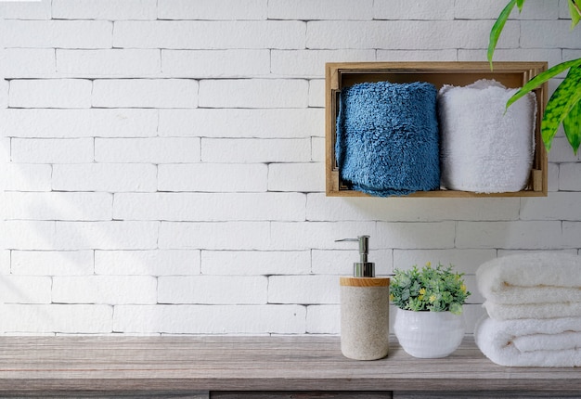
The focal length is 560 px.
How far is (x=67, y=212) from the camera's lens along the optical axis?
137 cm

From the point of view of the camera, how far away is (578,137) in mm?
1113

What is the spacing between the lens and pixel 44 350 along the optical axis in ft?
4.08

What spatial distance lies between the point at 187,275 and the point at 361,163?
0.52 metres

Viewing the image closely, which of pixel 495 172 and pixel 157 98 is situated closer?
pixel 495 172

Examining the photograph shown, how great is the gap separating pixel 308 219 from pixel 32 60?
0.77 metres

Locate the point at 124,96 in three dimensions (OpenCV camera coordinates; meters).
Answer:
(-0.40, -0.25, 1.36)

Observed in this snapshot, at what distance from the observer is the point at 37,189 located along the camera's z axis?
137cm

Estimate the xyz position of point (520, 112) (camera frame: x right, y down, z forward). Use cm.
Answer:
(48, -18, 118)

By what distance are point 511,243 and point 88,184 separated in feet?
3.39

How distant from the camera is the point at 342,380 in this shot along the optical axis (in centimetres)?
102

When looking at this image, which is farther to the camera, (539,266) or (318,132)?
(318,132)

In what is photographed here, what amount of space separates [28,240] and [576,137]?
1249 mm

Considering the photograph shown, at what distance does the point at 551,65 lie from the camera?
1346mm

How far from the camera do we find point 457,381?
1.01 metres

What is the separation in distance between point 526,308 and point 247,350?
59cm

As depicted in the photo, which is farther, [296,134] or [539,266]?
[296,134]

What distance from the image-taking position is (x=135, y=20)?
136 cm

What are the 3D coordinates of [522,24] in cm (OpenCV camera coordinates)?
(56, -42, 135)

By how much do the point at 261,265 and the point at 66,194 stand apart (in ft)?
1.65

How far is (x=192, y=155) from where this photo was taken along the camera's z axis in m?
1.36
